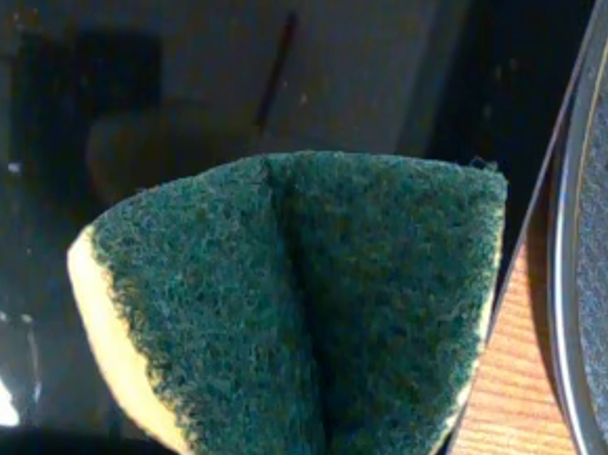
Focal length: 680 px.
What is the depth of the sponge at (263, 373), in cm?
8.2
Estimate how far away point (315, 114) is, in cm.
17.6
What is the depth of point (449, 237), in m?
0.085
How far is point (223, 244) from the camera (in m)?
0.084
